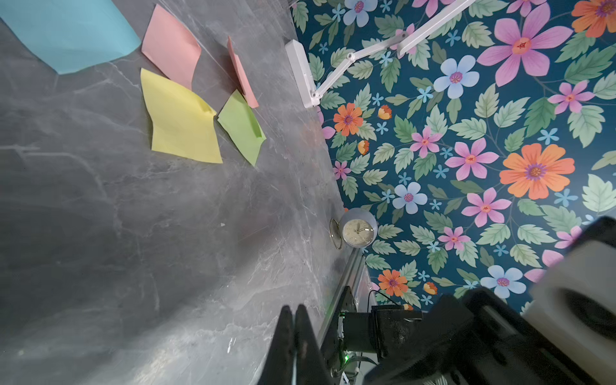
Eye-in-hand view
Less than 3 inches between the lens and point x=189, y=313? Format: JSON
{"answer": false}
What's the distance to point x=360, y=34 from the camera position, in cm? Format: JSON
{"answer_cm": 58.4}
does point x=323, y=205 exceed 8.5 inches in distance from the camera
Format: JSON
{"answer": true}
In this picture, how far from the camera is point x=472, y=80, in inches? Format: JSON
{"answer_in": 20.0}
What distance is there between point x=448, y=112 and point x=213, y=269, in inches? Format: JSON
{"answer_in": 24.7}
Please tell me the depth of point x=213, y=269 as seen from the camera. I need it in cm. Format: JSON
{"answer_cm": 21.4}
